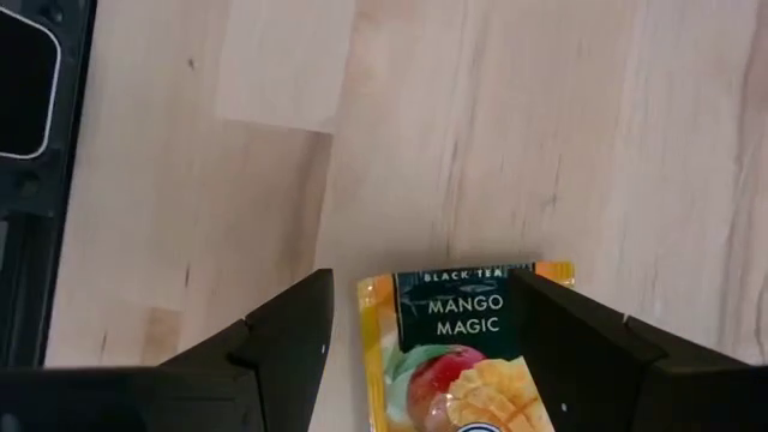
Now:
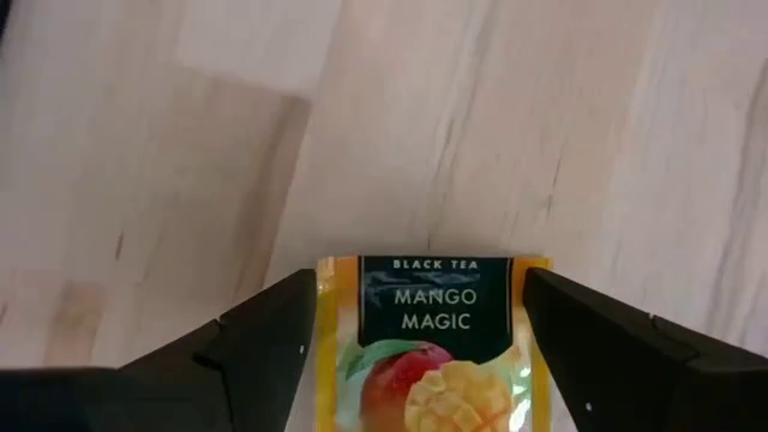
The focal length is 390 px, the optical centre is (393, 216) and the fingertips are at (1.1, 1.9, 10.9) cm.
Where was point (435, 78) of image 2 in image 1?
[437, 104]
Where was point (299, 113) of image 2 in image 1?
[323, 145]
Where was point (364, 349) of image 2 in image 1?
[405, 355]
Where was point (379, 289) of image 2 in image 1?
[414, 302]
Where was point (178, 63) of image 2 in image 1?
[218, 116]
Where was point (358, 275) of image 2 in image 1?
[394, 290]
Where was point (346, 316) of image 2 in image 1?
[387, 327]
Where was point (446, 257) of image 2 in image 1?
[471, 267]
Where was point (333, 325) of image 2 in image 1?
[376, 336]
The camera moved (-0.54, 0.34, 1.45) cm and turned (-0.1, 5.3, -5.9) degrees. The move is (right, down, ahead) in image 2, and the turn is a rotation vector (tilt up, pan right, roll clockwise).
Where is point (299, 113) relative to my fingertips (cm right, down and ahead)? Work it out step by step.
Same point in image 1: (323, 145)
Lens distortion: small
Corrected for the turn = (323, 145) rotated by (0.1, -5.3, 5.9) degrees = (293, 134)
Shift in y = 134 - 113 = 21 px
Pixels from centre = 134 - 216 = -82 px
Depth = (focal length · move down - pixels from centre · move ahead) / shift = (390 · 0.34 - (-82) · 1.45) / 21 = (132.6 - (-118.9)) / 21 = 251.5 / 21 = 12.0 cm
Right of the camera = (x - centre x) · depth / focal length = (299 - 393) · 12.0 / 390 = -2.9 cm
Down from the camera = (y - centre y) · depth / focal length = (113 - 216) · 12.0 / 390 = -3.2 cm
From the fingertips = (right, down, depth) - fingertips = (-2.9, -3.2, 12.0) - (1.1, 1.9, 10.9) = (-4.0, -5.1, 1.1) cm
Would closing now pinch that exact spot? no
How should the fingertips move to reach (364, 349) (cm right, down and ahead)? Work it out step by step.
Same point in image 1: (405, 355)
Lens distortion: small
Corrected for the turn = (405, 355) rotated by (0.1, -5.3, 5.9) degrees = (355, 353)
Shift in x = 355 - 364 = -9 px, too small to triangulate
Depth by eye ≈ 10.3 cm
Right of the camera = (x - centre x) · depth / focal length = (364 - 393) · 10.3 / 390 = -0.8 cm
Down from the camera = (y - centre y) · depth / focal length = (349 - 216) · 10.3 / 390 = 3.5 cm
From the fingertips = (right, down, depth) - fingertips = (-0.8, 3.5, 10.3) - (1.1, 1.9, 10.9) = (-1.9, 1.6, -0.6) cm
Would closing now pinch that exact spot? maybe
